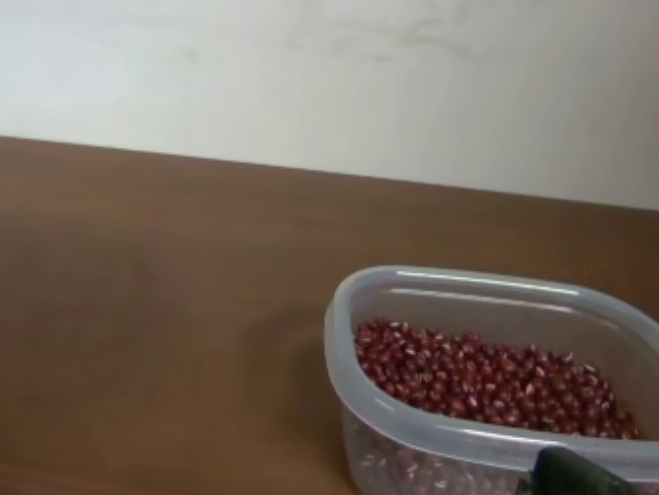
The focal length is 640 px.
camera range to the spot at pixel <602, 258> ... 565 mm
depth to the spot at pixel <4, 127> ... 587 mm
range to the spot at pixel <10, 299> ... 381 mm
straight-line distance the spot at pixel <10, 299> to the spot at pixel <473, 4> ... 440 mm
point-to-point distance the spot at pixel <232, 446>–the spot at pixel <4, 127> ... 439 mm
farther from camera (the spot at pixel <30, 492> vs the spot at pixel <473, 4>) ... The spot at pixel <473, 4>
